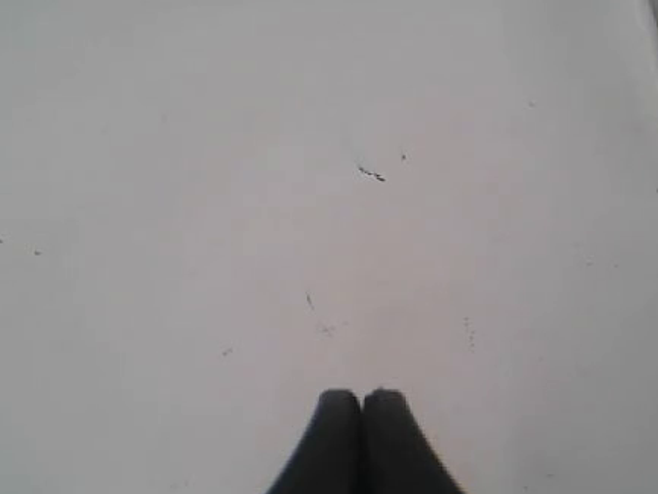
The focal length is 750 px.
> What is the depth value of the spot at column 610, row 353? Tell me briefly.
Approximately 24.3 centimetres.
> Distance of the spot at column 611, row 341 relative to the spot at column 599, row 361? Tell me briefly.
Estimated: 1.0 centimetres.
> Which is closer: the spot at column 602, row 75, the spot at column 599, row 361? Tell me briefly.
That would be the spot at column 599, row 361.
